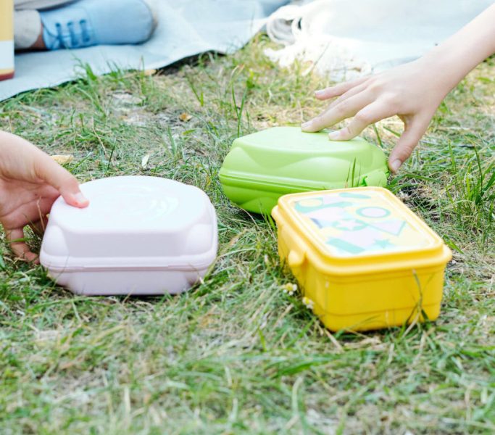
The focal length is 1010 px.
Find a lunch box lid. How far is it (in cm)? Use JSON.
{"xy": [358, 230], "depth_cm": 86.0}
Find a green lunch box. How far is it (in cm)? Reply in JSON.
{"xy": [296, 166], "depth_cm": 99.3}
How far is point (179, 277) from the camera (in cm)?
88.8
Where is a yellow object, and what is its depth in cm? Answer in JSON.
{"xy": [362, 257], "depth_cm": 81.1}
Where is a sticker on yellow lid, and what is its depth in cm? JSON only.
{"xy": [360, 224], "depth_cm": 87.2}
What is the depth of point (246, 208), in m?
1.033
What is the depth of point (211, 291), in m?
0.891
